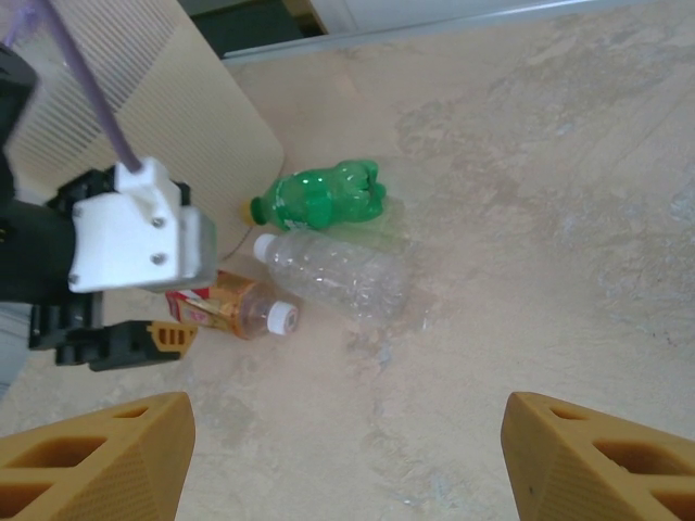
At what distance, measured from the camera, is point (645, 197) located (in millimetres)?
323

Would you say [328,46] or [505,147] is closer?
[505,147]

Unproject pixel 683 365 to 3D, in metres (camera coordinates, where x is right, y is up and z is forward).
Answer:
(0.212, -0.067, 0.265)

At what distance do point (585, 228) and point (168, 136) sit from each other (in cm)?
37.1

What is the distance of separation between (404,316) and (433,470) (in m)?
0.122

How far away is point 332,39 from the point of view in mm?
654

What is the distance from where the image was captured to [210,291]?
0.410 meters

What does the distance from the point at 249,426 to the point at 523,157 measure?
1.156 feet

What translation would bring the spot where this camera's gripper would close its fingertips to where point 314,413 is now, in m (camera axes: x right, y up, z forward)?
(-0.027, -0.100, 0.274)

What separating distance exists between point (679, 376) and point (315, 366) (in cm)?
26.7

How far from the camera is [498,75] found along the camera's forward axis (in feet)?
1.479

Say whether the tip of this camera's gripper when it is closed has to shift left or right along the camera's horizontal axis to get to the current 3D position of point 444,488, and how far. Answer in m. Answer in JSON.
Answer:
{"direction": "right", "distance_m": 0.069}

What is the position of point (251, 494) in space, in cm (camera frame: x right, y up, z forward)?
(-7.9, -20.0, 36.0)

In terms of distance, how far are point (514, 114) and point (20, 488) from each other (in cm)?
45.1

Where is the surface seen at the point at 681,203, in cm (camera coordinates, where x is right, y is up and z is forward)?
(24.6, 4.0, 30.9)

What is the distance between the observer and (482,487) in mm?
284

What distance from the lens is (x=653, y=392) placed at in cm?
26.6

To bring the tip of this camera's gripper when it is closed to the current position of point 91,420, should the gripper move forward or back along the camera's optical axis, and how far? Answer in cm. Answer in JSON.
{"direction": "back", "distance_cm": 1.8}

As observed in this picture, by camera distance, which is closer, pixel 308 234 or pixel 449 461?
pixel 449 461

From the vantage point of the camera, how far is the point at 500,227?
1.208ft

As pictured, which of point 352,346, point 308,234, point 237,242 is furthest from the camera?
point 237,242

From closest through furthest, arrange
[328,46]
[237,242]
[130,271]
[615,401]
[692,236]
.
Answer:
[130,271] < [615,401] < [692,236] < [237,242] < [328,46]

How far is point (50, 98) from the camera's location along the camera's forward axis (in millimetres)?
323

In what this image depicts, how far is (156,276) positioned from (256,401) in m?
0.224

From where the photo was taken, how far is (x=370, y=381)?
35.7 cm

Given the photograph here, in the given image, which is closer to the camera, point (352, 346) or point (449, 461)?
point (449, 461)

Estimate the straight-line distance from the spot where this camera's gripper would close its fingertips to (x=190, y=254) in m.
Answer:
0.157
